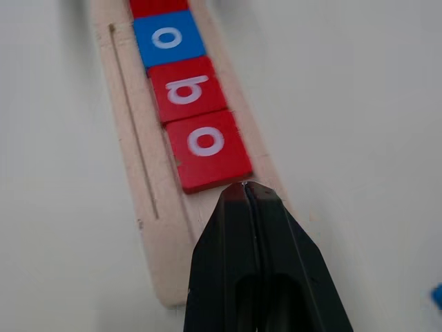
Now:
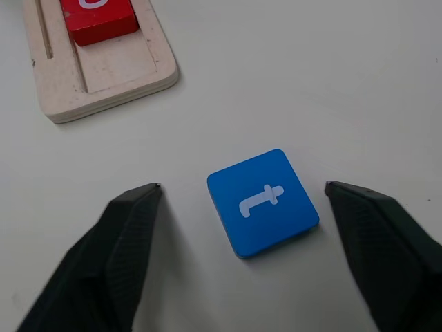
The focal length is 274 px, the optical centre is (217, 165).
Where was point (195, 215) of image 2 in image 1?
out of view
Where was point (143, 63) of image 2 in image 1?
hidden
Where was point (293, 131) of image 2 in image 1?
out of view
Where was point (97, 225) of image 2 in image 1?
on the gripper
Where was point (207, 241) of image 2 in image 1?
out of view
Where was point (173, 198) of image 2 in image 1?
out of view
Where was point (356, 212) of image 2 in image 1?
on the gripper
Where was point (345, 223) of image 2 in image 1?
on the gripper
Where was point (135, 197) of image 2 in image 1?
on the gripper
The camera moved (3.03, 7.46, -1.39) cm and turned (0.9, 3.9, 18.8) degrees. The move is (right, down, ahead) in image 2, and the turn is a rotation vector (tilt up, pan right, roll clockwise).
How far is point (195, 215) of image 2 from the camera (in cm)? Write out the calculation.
Match in image 1: out of view, so can't triangulate
Depth by eye ≈ 10.1 cm
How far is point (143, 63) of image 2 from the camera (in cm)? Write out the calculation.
Match in image 1: hidden, so can't triangulate
Depth by eye ≈ 12.4 cm
